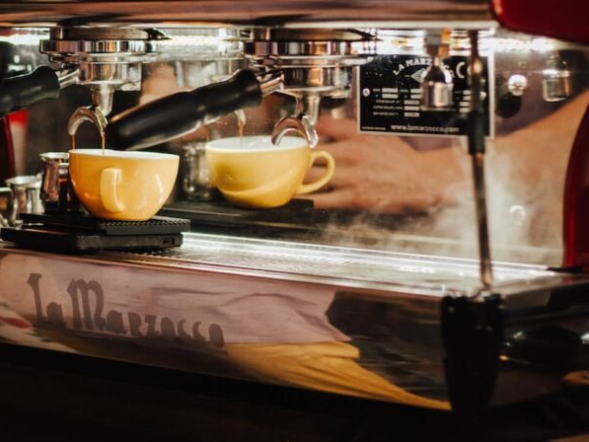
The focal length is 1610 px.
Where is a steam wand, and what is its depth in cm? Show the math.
Pixel: (478, 163)
Edge pixels: (472, 31), (485, 293)
Apparent span = √((485 - 472)² + (293 - 31)²) = 262 px
Physical span ≈ 20.3 cm
Distance = focal length · physical span / apparent span = 1610 · 20.3 / 262 = 124.7 cm
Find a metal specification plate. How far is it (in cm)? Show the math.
Pixel: (405, 97)
Edge pixels: (359, 95), (489, 101)
Apparent span = √((489 - 359)² + (101 - 95)²) = 130 px
Physical span ≈ 12.0 cm
Distance = focal length · physical span / apparent span = 1610 · 12.0 / 130 = 148.6 cm
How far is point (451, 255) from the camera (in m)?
1.458
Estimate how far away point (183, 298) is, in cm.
136.5
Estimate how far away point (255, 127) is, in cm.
158.2
